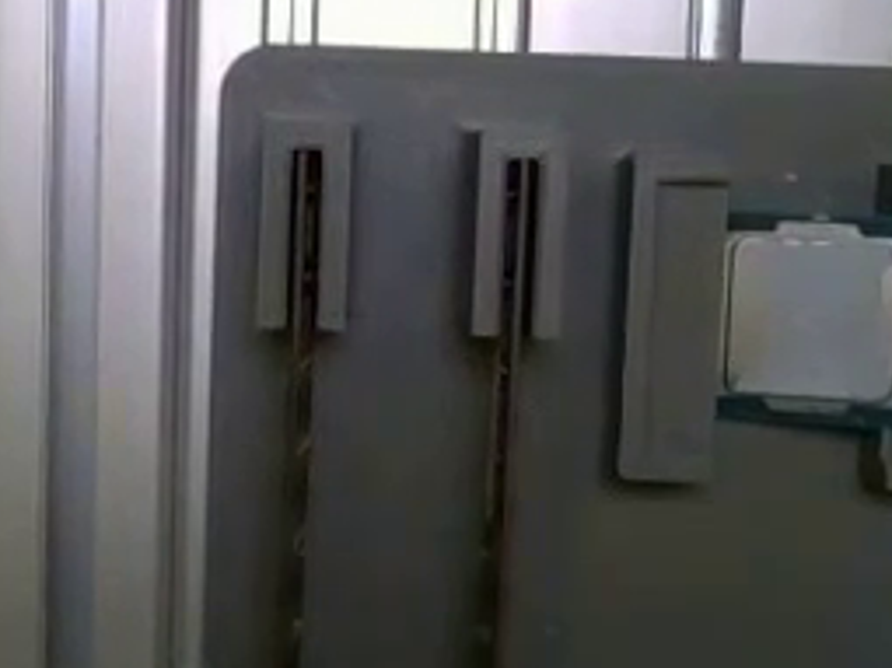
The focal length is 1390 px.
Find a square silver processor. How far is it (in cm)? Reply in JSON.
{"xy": [820, 337], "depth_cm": 24.2}
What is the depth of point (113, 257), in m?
0.258
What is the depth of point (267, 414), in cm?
25.4
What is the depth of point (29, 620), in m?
0.263
